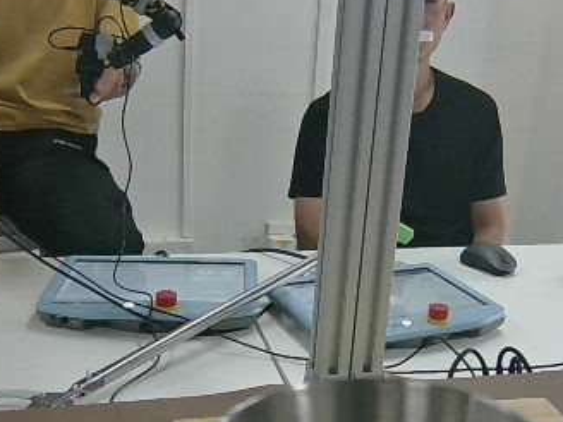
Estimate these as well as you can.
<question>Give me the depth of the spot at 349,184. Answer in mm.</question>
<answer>643 mm</answer>
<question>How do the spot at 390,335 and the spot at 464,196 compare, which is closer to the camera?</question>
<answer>the spot at 390,335</answer>
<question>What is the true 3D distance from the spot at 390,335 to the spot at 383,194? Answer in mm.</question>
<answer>413 mm</answer>
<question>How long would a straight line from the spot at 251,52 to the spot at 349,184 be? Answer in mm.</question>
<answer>1978 mm</answer>
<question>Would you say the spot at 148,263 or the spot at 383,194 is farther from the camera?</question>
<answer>the spot at 148,263</answer>
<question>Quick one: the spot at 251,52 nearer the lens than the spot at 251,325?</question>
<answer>no</answer>
